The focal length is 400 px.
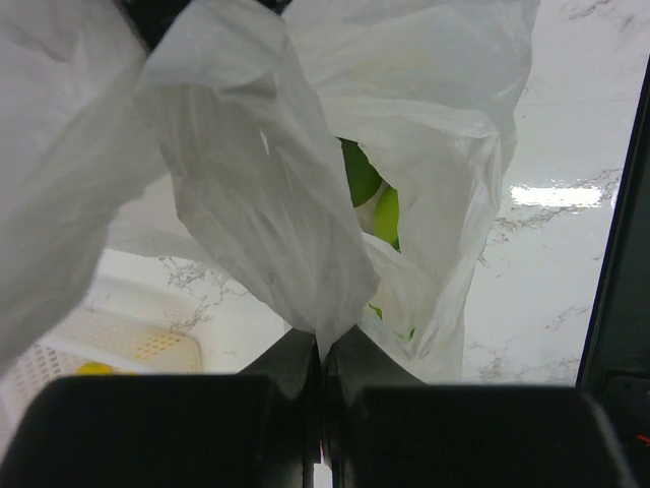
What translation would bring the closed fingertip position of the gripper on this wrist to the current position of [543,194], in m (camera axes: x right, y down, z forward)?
(0.178, -0.061, 0.178)

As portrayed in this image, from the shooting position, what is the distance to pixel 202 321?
0.50 m

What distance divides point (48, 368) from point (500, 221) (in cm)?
60.1

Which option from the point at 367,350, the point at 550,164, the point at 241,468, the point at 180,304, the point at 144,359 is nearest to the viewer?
the point at 241,468

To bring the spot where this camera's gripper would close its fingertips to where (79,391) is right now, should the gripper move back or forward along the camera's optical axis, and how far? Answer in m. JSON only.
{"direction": "back", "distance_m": 0.116}

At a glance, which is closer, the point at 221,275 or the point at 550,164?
the point at 550,164

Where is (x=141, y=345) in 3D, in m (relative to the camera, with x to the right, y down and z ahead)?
(-0.223, 0.118, 0.467)

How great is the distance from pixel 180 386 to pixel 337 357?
5.6cm

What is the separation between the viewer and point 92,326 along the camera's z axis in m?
0.50

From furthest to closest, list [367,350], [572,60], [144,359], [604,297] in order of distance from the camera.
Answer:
1. [144,359]
2. [604,297]
3. [572,60]
4. [367,350]

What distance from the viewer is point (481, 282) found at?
0.37m

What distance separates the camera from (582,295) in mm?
349

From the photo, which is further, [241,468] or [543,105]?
[543,105]

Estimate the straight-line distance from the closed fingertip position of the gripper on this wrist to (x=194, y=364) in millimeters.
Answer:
405

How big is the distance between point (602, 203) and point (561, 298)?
90 mm

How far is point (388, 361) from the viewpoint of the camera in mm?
84

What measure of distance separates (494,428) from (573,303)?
0.38 meters

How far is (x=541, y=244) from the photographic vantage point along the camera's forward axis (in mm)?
342

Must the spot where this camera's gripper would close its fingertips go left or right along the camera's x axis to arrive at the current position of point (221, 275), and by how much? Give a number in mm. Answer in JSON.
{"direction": "left", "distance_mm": 124}

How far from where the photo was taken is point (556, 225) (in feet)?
1.09

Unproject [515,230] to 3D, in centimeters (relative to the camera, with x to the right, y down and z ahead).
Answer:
(16.1, -1.3, 34.4)

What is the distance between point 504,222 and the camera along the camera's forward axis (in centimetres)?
34.5

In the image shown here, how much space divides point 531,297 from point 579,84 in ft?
0.59

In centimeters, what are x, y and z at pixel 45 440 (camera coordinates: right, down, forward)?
(-2.2, 1.5, 3.0)

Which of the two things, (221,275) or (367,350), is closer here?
(367,350)

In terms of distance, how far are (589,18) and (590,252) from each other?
0.18 meters

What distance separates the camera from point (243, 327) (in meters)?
0.48
